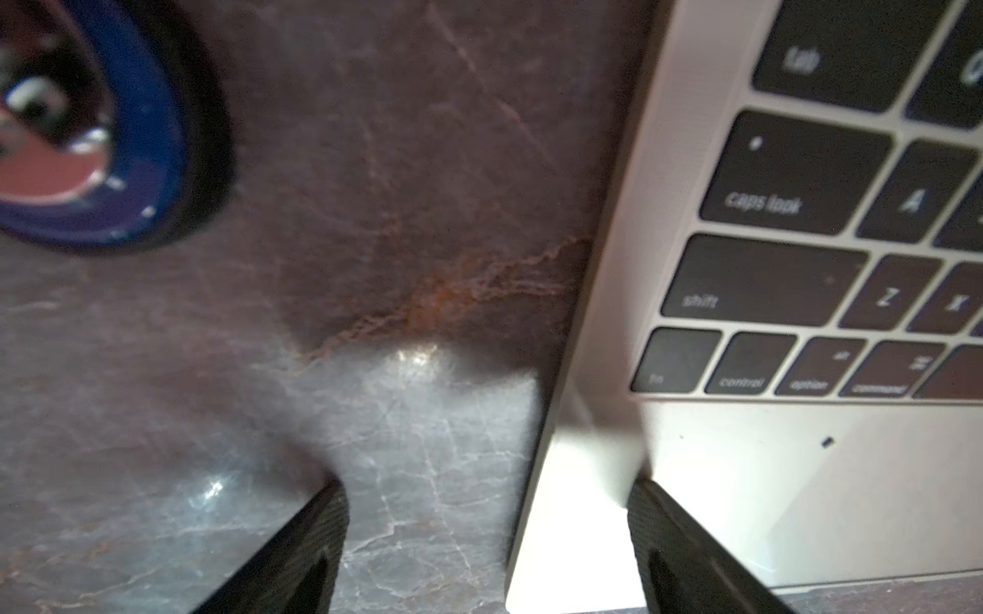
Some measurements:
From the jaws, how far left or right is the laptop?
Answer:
It comes to 7cm to the right.
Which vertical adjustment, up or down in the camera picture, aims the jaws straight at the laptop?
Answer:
Up from the camera's view.
